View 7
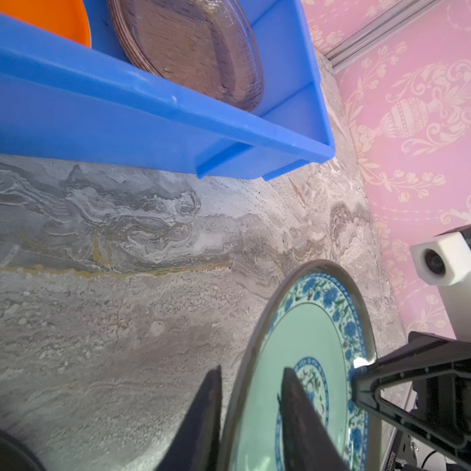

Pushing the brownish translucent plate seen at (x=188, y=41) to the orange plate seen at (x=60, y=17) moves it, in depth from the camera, closer
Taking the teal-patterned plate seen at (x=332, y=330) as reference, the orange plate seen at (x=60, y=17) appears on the left side in the photo.
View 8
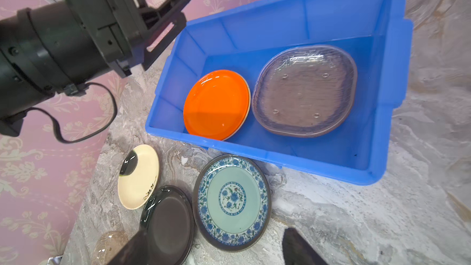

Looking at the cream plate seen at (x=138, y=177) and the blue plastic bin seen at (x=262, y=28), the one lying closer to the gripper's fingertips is the blue plastic bin.
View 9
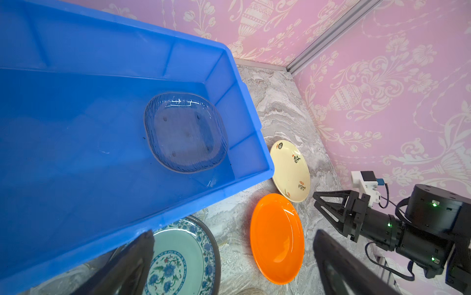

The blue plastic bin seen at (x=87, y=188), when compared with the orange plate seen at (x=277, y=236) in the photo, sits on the left.
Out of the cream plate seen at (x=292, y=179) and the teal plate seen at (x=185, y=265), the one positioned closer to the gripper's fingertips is the teal plate.
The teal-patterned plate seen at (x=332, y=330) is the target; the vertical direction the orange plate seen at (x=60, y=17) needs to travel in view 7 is down.
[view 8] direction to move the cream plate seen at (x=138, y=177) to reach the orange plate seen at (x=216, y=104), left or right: right
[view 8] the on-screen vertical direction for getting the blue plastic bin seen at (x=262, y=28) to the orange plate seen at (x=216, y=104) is down
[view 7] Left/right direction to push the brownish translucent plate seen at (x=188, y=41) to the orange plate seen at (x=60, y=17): left.
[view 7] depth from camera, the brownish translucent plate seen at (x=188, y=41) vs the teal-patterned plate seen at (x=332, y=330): farther
